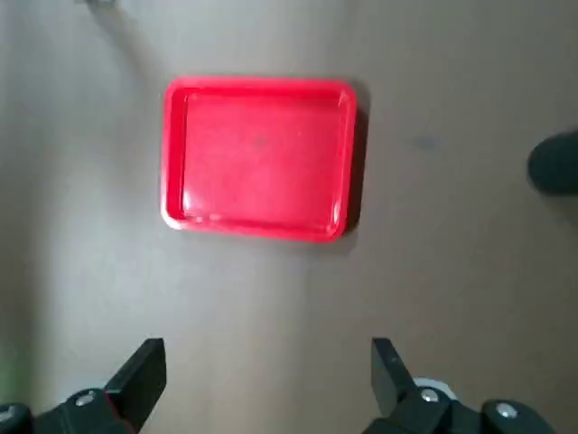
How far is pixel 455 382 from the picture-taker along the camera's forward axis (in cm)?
60.3

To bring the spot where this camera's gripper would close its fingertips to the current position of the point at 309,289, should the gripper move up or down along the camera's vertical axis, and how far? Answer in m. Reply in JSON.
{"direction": "down", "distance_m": 0.074}

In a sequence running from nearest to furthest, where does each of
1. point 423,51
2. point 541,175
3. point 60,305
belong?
point 541,175 → point 423,51 → point 60,305

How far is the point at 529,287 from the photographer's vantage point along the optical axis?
1.870 feet

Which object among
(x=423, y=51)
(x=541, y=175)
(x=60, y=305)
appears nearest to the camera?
(x=541, y=175)

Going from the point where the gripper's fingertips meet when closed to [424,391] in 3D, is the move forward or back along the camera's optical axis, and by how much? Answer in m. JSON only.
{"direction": "back", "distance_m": 0.059}

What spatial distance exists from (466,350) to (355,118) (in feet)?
1.439

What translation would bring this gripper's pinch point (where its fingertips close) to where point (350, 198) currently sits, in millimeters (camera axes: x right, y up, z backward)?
(113, 89, -449)

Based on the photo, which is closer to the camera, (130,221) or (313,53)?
(313,53)

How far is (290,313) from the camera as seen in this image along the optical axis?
64.1 centimetres

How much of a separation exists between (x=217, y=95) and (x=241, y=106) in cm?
4.9

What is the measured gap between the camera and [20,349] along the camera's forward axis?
746 millimetres

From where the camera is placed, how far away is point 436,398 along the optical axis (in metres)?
0.093

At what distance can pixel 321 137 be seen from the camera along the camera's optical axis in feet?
1.974

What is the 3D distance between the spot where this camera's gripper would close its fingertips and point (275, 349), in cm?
53.1

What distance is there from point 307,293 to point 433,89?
15.99 inches

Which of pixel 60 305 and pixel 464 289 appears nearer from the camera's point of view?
pixel 464 289

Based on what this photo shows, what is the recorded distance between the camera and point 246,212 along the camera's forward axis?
63.6 centimetres

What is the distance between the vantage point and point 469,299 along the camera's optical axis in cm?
58.7

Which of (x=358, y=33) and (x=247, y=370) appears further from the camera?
(x=247, y=370)

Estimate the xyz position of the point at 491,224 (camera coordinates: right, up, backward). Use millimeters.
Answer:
(331, -10, -571)

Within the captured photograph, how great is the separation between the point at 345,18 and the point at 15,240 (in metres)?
0.779

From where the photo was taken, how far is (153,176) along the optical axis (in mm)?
661

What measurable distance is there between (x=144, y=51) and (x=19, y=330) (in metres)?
0.637

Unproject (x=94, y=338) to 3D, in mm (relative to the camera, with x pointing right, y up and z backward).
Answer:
(-403, -247, -714)

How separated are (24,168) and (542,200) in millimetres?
959

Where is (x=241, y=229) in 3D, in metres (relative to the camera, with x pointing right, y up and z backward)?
(-0.085, -0.019, -0.613)
